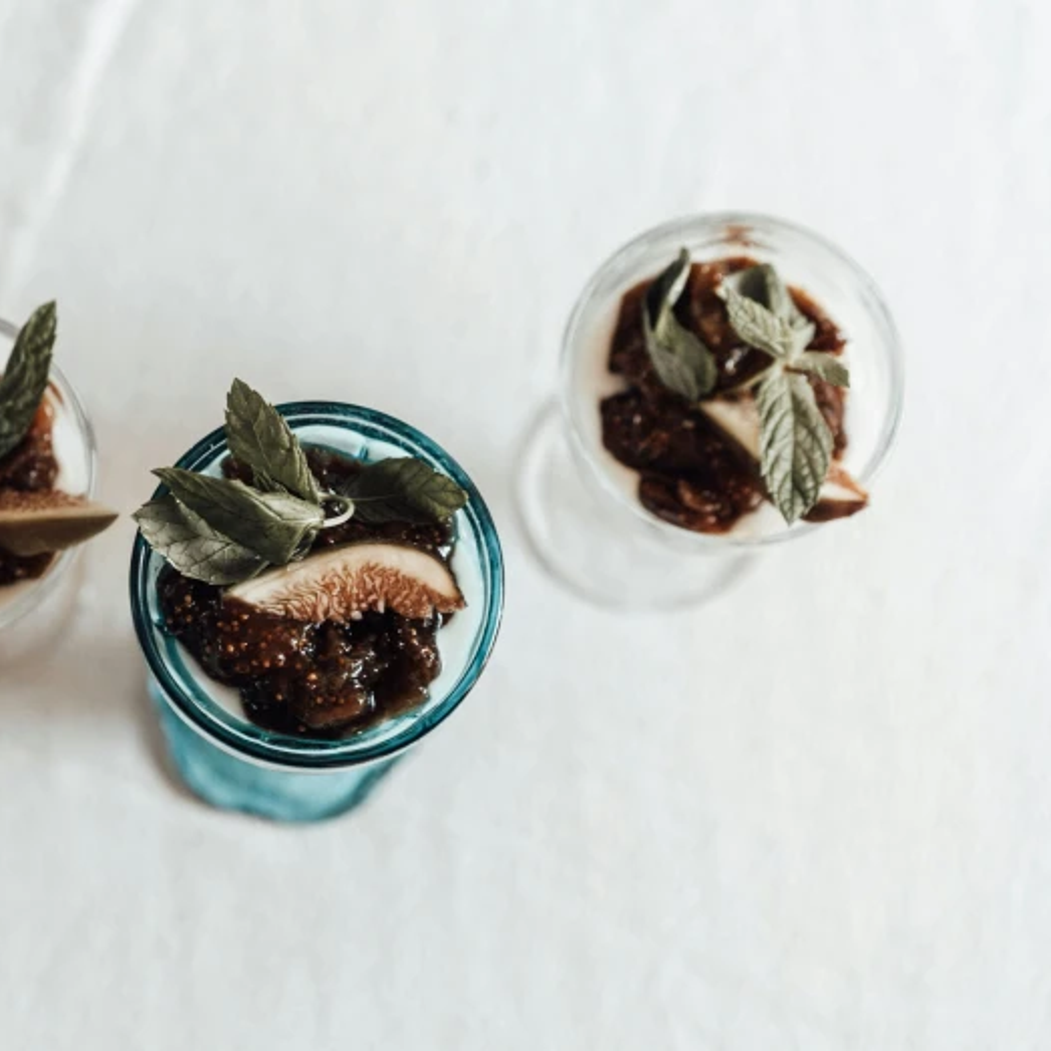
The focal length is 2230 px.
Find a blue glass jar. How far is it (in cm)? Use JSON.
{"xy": [286, 756], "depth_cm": 48.2}
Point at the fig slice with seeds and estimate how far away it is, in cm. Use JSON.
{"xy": [354, 585], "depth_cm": 47.9}
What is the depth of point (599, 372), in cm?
54.6
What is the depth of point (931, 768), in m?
0.569
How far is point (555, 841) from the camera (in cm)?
55.8
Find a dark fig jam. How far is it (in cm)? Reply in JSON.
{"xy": [306, 650], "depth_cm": 47.6}
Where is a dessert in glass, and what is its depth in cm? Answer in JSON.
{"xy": [312, 603], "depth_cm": 47.7}
